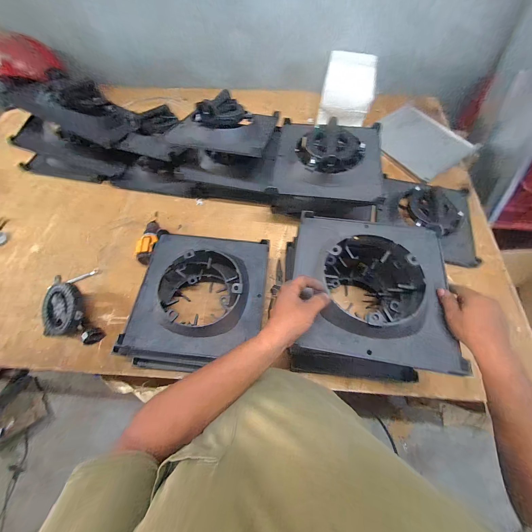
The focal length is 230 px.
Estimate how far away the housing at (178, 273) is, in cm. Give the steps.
Endpoints: (113, 352), (268, 242)
Real span ≈ 47.0 cm
Span in pixels = √((268 - 113)² + (352 - 242)²) = 190 px
Depth = focal length · real span / span in pixels = 230 · 47.0 / 190 = 56.9 cm
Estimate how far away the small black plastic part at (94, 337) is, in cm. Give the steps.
Endpoints: (81, 341), (104, 331)
Real span ≈ 6.1 cm
Span in pixels = √((104 - 81)² + (341 - 331)²) = 25 px
Depth = focal length · real span / span in pixels = 230 · 6.1 / 25 = 56.1 cm
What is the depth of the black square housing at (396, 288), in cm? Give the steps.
Endpoints: (285, 279), (447, 279)
Real span ≈ 34.1 cm
Span in pixels = 447 - 285 = 162 px
Depth = focal length · real span / span in pixels = 230 · 34.1 / 162 = 48.4 cm
